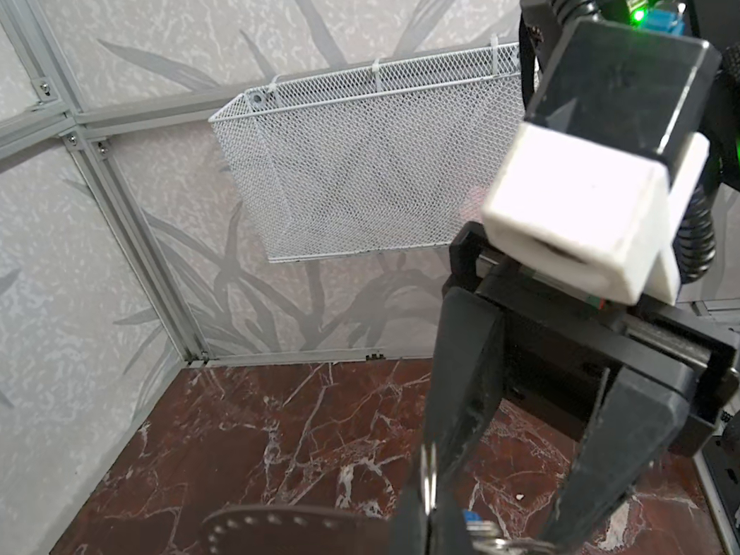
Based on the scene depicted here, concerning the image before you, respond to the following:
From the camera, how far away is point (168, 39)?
1.994 ft

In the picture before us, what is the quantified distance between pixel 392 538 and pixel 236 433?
0.635m

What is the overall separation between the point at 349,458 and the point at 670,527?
34.3 centimetres

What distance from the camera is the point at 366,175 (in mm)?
602

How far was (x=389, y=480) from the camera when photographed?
0.551m

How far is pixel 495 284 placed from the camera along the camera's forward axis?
0.520 ft

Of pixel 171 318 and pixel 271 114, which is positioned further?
pixel 171 318

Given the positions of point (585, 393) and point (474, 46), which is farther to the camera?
point (474, 46)

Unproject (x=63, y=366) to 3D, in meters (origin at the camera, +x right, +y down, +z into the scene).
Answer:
(-0.389, 0.104, 0.682)

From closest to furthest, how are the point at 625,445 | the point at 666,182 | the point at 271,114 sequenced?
1. the point at 666,182
2. the point at 625,445
3. the point at 271,114

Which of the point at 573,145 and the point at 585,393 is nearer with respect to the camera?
the point at 573,145

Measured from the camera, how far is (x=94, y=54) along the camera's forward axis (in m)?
0.641

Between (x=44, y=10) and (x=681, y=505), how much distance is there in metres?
0.887

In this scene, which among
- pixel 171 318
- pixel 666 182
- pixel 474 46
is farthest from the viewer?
pixel 171 318

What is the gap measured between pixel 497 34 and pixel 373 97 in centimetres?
15.7

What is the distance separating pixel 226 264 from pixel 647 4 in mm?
714

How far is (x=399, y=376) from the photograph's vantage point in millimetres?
673

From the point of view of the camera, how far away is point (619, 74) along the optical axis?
0.277 ft

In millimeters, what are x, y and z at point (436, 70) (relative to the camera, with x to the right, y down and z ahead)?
(76, -217, 512)

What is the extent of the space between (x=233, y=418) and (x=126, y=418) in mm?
169

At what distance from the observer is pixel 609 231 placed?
0.080 meters

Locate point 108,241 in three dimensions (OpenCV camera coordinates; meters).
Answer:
(-0.373, -0.052, 0.746)

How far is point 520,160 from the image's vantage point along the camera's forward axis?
0.090 metres
